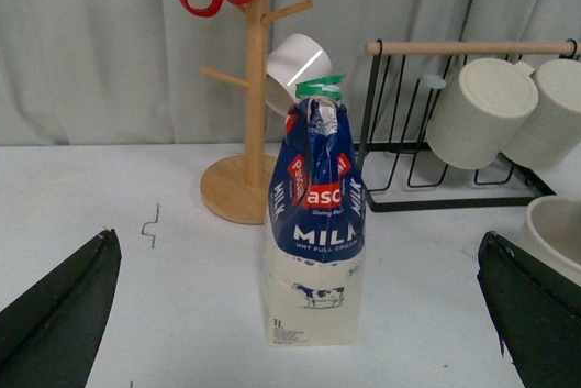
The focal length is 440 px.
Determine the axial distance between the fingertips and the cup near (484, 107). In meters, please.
0.288 m
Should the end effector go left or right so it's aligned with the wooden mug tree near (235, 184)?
Left
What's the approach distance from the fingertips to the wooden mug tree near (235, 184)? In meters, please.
0.346 m
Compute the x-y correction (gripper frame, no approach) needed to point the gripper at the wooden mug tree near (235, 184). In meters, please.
Left: 0.027 m, down: 0.232 m
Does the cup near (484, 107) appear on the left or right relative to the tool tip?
Right
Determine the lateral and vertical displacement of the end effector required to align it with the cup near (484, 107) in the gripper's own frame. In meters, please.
Right: 0.207 m, down: 0.104 m
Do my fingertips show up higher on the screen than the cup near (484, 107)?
No
